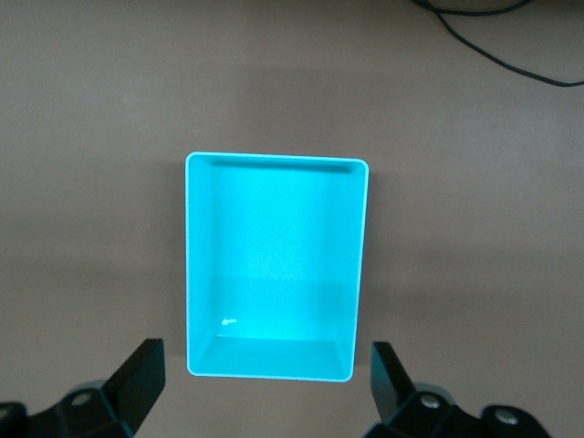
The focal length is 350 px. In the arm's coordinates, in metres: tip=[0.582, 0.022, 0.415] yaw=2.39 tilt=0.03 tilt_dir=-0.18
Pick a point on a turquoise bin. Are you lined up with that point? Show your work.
Turquoise bin: at (276, 221)
Spot straight below the gripper: (290, 224)
Gap right in the image: about -0.022 m
Gap up in the image: about 0.004 m
Image right, in the arm's axes = (cos(yaw), sin(yaw)) = (cos(2.39), sin(2.39)) = (-0.731, 0.683)
Image up, in the arm's axes = (-sin(yaw), cos(yaw)) = (-0.683, -0.731)
Move = gap right * image right + gap up * image up = -0.022 * (-0.731, 0.683) + 0.004 * (-0.683, -0.731) = (0.013, -0.018) m
Target = tip + move = (0.582, 0.022) + (0.013, -0.018) = (0.595, 0.004) m
Distance to move = sqrt(0.013^2 + (-0.018)^2) = 0.022 m
Lined up (within 0.02 m)? 0.022 >= 0.02, so no
